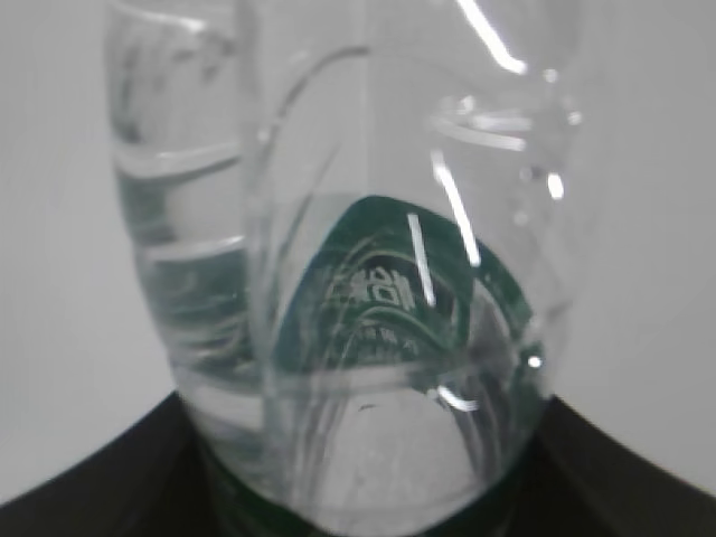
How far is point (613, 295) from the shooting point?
27.4cm

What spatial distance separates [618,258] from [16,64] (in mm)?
309

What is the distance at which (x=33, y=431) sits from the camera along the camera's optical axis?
11.87 inches

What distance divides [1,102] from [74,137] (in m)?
0.056

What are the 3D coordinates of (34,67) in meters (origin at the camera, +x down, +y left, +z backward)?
(-0.092, 0.165, -0.280)

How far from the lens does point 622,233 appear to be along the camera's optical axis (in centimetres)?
27.5

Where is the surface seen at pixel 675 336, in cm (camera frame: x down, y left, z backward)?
(4.3, -15.3, -26.9)

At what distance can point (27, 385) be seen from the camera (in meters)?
0.294

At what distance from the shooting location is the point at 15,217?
27.4 centimetres

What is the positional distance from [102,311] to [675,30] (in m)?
0.353

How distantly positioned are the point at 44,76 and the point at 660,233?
1.060ft

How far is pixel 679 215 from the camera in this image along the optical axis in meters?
0.271

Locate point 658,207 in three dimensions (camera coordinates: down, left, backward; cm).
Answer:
(-2.0, -14.7, -27.3)

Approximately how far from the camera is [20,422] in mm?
290

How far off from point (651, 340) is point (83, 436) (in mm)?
324

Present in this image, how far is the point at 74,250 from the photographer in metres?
0.316

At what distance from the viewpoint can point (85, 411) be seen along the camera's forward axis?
333 mm

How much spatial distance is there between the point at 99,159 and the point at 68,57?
2.41 inches
